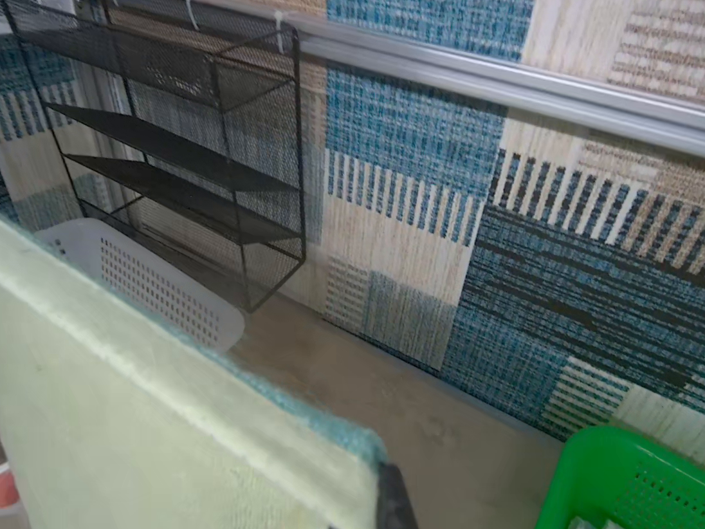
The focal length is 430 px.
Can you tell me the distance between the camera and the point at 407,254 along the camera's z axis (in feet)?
1.863

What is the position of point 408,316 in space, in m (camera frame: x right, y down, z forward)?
(0.081, 0.068, 0.612)

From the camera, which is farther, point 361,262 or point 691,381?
point 361,262

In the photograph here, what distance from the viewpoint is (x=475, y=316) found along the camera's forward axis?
554 mm

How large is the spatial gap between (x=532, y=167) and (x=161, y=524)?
41.5 cm

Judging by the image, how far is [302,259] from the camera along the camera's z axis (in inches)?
24.96

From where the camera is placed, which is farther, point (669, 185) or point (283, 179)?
point (283, 179)

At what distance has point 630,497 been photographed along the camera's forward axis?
444 millimetres

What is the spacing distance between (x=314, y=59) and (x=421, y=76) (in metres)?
0.156

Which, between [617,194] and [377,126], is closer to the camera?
[617,194]

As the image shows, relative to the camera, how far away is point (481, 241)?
1.648 feet

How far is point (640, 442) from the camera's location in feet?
1.405

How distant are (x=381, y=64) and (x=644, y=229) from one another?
296mm

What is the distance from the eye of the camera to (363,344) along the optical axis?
2.115 ft

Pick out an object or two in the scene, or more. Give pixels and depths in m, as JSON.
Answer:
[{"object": "towel", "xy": [161, 472], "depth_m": 0.123}]

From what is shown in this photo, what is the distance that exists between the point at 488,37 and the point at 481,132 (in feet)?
0.279

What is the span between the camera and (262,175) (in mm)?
625

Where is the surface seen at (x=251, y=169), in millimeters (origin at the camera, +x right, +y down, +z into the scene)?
(-143, -129, 632)
